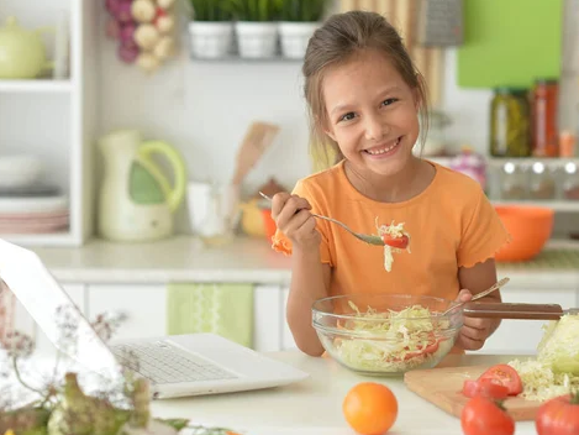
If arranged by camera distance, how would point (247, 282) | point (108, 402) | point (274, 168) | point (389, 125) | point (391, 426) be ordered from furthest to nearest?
point (274, 168)
point (247, 282)
point (389, 125)
point (391, 426)
point (108, 402)

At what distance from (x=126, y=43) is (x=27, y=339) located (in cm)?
235

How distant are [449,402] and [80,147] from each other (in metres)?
1.90

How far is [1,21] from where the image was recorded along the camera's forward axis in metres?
3.38

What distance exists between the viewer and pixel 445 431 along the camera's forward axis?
4.41ft

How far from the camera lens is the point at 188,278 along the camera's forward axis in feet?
9.12

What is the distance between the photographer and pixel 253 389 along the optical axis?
153 centimetres

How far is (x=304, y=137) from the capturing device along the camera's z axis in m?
3.38

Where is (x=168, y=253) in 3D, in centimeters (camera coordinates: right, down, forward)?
(-33, 10, 305)

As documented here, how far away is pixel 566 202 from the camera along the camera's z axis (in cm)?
316

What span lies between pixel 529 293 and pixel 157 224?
3.73ft

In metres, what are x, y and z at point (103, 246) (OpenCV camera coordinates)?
(-0.53, 0.08, 3.16)

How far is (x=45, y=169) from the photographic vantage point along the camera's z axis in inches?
135

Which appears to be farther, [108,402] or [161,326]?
[161,326]

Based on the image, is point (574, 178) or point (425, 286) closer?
point (425, 286)

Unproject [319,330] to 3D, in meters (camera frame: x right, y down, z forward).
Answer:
(0.04, 0.16, 1.61)

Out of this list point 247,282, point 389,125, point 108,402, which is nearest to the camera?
point 108,402

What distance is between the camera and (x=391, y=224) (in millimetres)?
1951

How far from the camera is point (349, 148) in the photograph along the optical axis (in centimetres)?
184

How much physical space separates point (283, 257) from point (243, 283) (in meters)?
0.23

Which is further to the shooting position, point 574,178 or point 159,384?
point 574,178

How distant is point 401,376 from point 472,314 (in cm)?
14

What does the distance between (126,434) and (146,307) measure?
1.78 metres
